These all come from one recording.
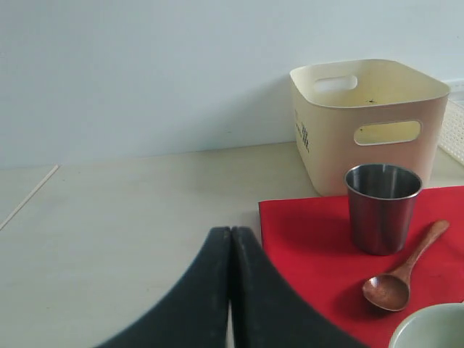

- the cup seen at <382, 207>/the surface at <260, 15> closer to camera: the cup seen at <382, 207>
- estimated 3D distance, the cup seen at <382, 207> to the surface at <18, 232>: 47.8 centimeters
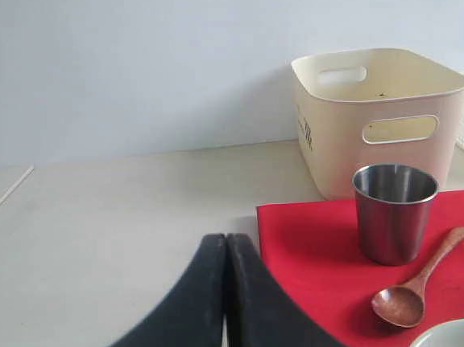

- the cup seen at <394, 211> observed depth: 34.8 centimeters
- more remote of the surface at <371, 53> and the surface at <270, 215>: the surface at <371, 53>
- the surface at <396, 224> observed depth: 35.7 centimeters
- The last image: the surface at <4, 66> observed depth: 60.6 centimeters
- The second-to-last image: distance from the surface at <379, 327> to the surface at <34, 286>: 36.3 centimeters
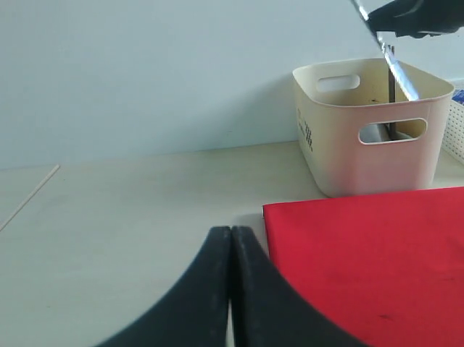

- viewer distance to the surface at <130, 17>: 56.9 centimeters
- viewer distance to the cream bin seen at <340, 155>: 45.5 centimeters
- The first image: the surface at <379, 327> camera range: 30.1 centimeters
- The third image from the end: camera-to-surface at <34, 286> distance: 40.9 centimeters
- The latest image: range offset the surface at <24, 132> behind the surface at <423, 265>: 29.7 centimeters
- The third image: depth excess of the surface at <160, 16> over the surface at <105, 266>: 14.5 centimeters
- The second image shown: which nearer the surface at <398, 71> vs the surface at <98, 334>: the surface at <98, 334>
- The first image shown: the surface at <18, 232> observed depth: 50.8 centimeters
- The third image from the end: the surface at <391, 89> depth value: 58.9 centimeters
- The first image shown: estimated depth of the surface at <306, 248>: 39.8 centimeters
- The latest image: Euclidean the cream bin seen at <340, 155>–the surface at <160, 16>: 35.4 centimeters
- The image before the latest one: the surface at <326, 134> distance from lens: 45.9 centimeters
